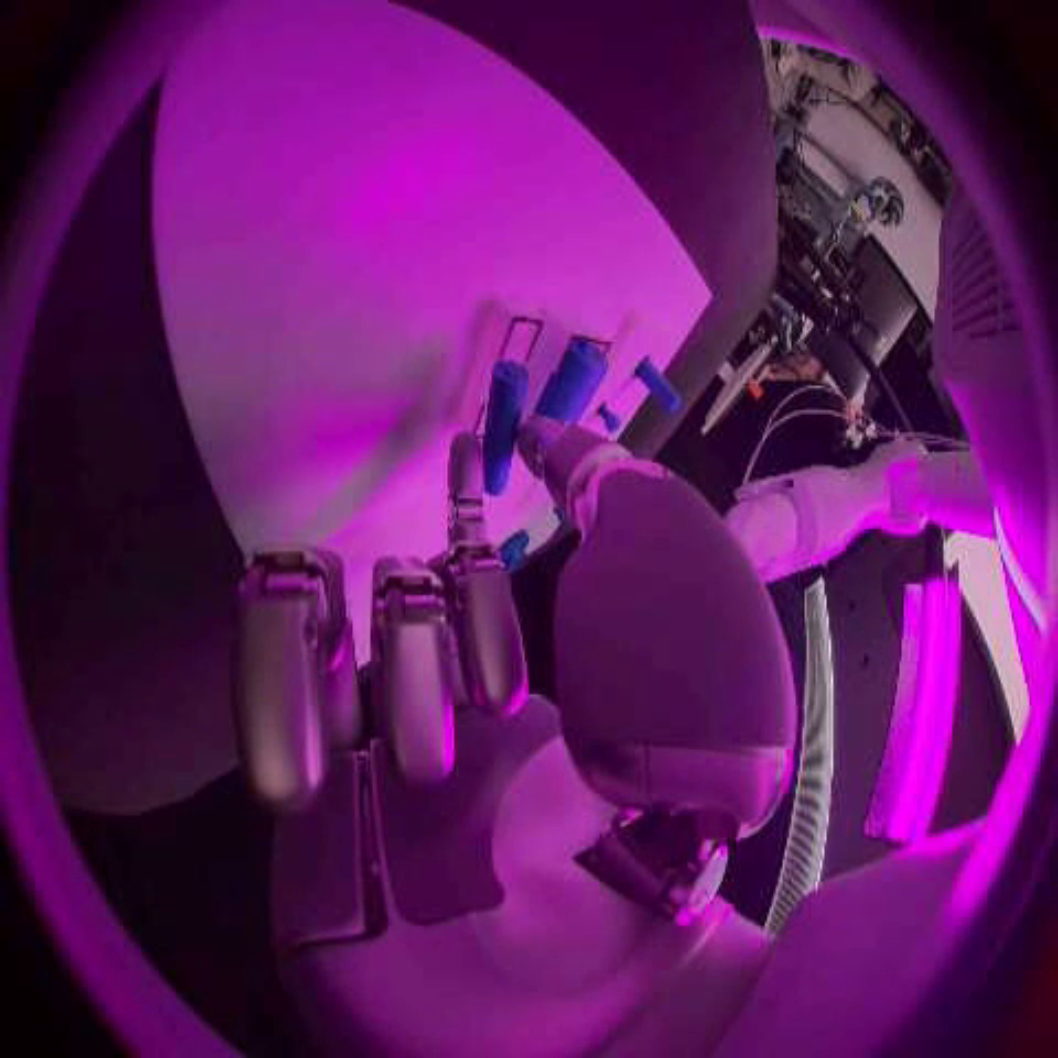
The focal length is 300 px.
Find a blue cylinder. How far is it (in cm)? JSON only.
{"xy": [583, 369], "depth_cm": 13.7}
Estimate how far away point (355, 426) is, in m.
0.105
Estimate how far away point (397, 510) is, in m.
0.163
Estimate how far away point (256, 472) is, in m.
0.082
